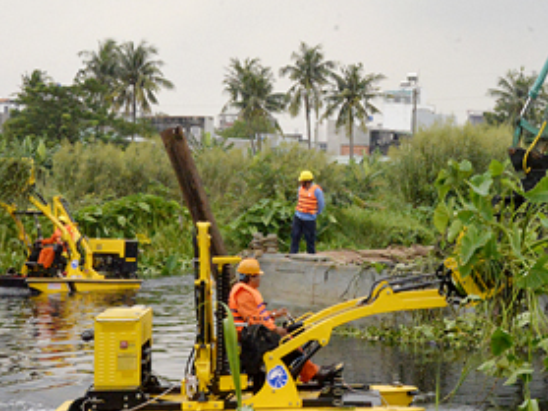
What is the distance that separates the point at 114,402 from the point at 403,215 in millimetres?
19859

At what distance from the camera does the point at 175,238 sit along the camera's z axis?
27344mm

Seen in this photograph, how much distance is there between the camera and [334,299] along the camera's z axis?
61.2 ft

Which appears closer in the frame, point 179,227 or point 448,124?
point 179,227

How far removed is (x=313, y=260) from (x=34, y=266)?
5.68 m

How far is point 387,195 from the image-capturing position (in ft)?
104

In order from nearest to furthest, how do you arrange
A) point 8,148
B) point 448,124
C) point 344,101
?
point 448,124 < point 8,148 < point 344,101

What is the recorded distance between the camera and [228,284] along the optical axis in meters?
8.85

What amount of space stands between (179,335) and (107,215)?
441 inches

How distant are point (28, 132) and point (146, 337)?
49.5m

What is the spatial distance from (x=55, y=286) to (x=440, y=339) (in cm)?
830

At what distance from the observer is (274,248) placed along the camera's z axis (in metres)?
21.7

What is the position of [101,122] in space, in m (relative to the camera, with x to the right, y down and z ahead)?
(-8.63, -4.23, 58.69)

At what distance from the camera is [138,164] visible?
3402cm

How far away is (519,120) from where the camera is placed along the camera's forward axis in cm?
1419

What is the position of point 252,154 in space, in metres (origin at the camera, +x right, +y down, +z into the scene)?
(-0.66, -1.64, 36.26)

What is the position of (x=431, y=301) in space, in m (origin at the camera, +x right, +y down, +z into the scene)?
(1.37, 0.85, 9.81)

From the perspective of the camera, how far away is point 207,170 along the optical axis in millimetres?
33705

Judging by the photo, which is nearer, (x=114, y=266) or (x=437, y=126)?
(x=114, y=266)

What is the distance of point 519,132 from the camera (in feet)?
45.7

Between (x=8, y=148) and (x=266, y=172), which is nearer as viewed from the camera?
(x=266, y=172)

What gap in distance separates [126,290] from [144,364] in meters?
12.2

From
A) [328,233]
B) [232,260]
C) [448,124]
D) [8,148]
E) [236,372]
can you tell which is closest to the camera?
[236,372]
